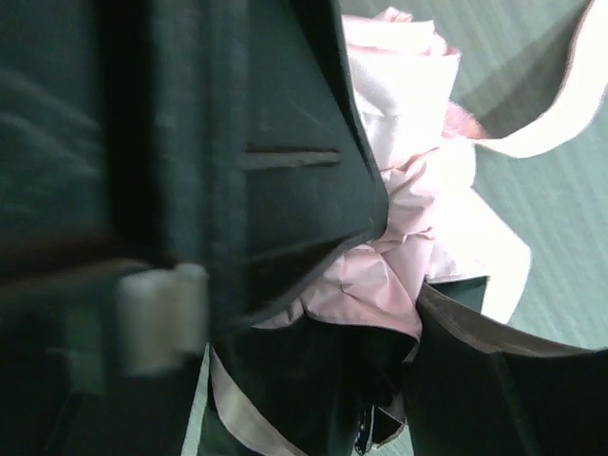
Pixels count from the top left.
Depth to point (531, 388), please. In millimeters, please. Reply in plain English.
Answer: Seen from the camera, point (531, 388) lies at a depth of 55 millimeters.
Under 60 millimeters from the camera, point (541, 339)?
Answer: Nope.
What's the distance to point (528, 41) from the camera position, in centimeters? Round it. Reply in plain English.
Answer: Looking through the camera, point (528, 41) is about 16 centimeters away.
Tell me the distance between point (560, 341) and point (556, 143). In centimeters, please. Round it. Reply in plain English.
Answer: A straight line from point (560, 341) to point (556, 143) would be 11 centimeters long.
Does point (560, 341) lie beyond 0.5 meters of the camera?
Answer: Nope.
